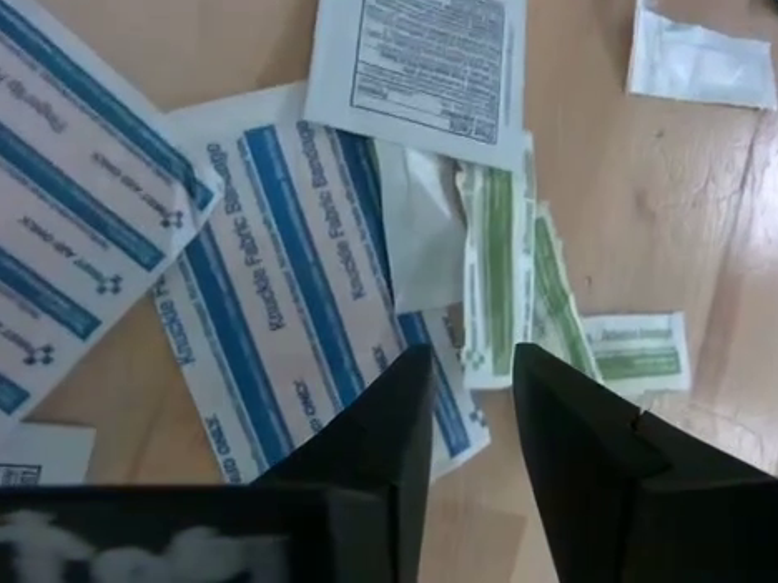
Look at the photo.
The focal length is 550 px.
Prompt: How far ahead of your fingertips is the pale green oblong packet at (496,191), counting only the way the gripper faces? Reply in plain English.
Response: The along-axis distance from the fingertips to the pale green oblong packet at (496,191) works out to 0.032 m.

Prompt: Looking at the gripper, is the blue-striped packet at (286,328) off to its left or its right? Reply in plain English.
Response: Compared with the jaws, the blue-striped packet at (286,328) is off to the left.

Prompt: Please give the horizontal and the vertical move that line up the jaws with the pale green oblong packet at (496,191). Reply in plain English.
Response: To center the pale green oblong packet at (496,191) on the tool axis, the gripper moves 0.004 m to the right and 0.031 m up.

Prompt: The blue-striped packet at (286,328): how far above or below the gripper axis, as the wrist camera sees it? Reply in plain English.
Response: In the tool frame, the up-or-down offset from the tool line to the blue-striped packet at (286,328) is 0.009 m up.

